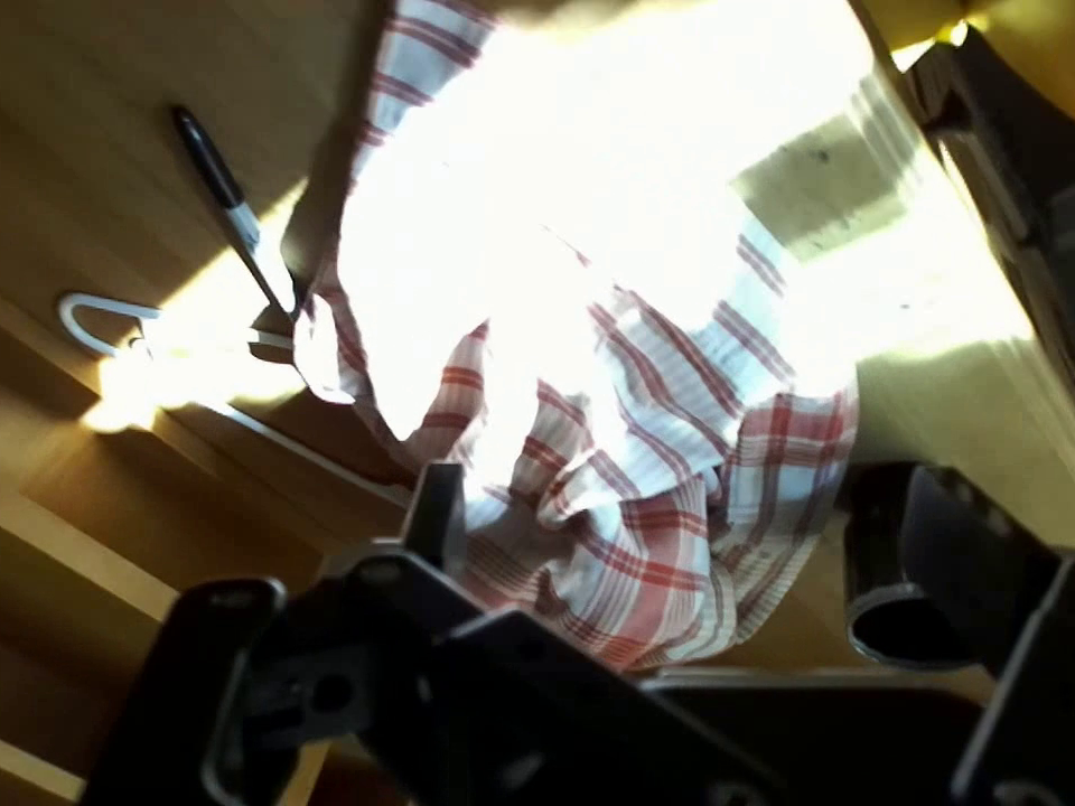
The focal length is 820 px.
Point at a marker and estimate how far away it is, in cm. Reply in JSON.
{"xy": [264, 259], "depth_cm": 43.1}
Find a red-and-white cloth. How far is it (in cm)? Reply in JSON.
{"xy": [552, 331], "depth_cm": 40.1}
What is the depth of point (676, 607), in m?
0.391
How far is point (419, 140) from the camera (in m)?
0.357
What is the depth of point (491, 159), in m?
0.357
